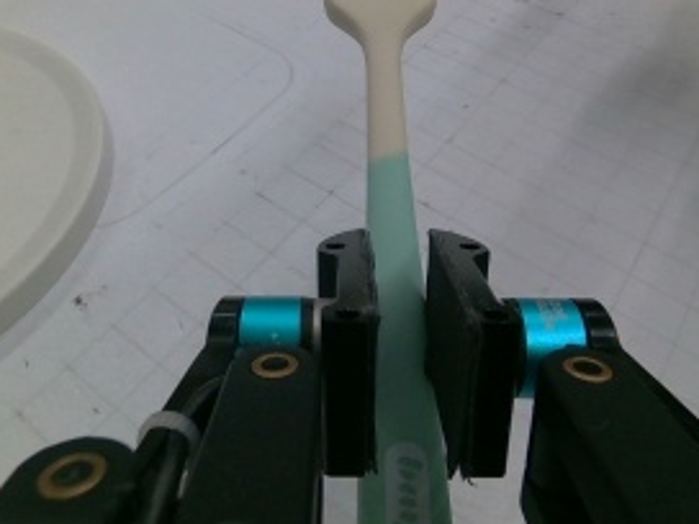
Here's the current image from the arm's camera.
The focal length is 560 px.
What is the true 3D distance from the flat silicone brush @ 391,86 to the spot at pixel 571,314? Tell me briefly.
approx 0.068 m
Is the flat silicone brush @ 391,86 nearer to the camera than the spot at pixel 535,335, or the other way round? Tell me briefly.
The spot at pixel 535,335, by the look of it.
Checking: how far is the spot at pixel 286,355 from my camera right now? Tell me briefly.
Approximately 0.071 m.
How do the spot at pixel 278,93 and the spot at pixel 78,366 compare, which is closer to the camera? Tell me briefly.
Going with the spot at pixel 78,366.
